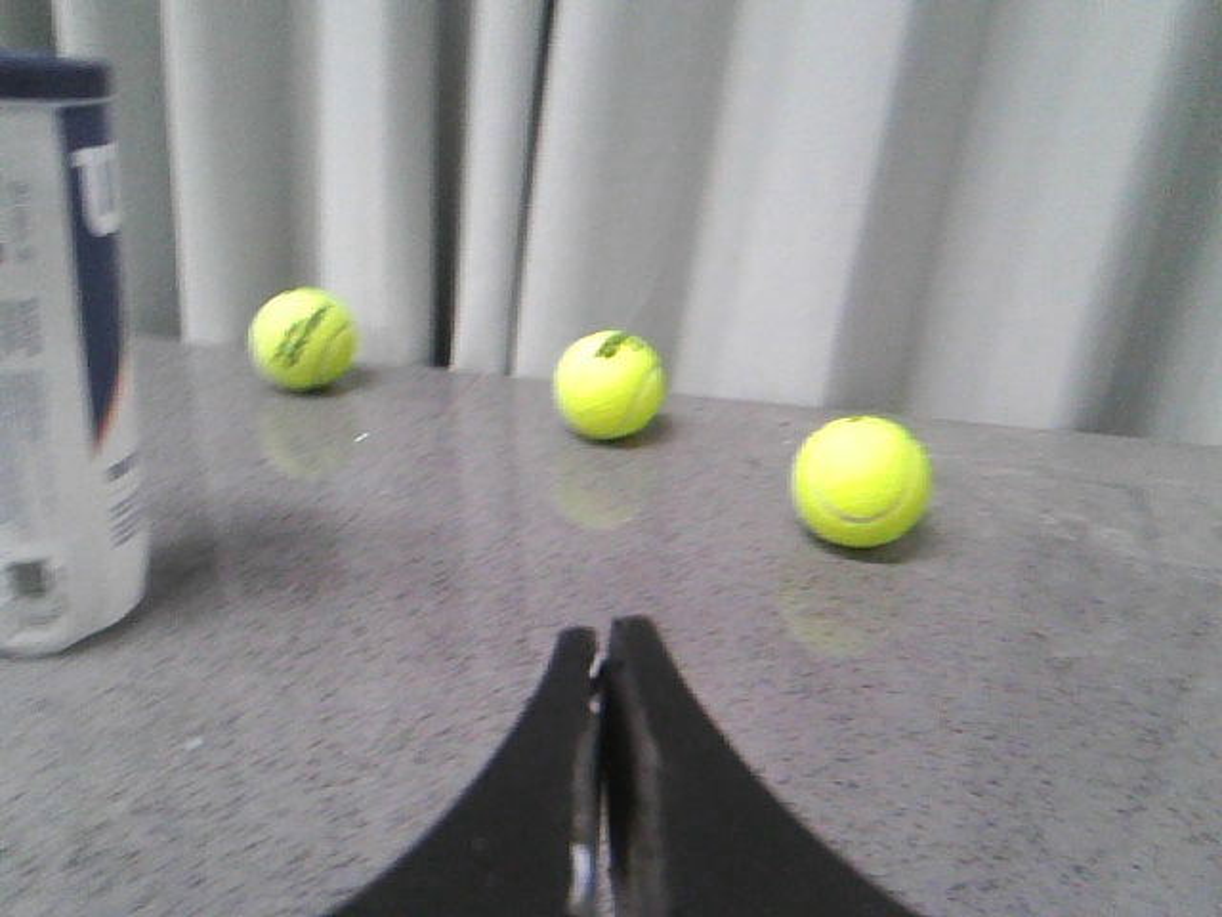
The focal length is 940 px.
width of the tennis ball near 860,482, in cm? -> 6.7 cm.
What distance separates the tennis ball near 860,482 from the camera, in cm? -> 45.8 cm.
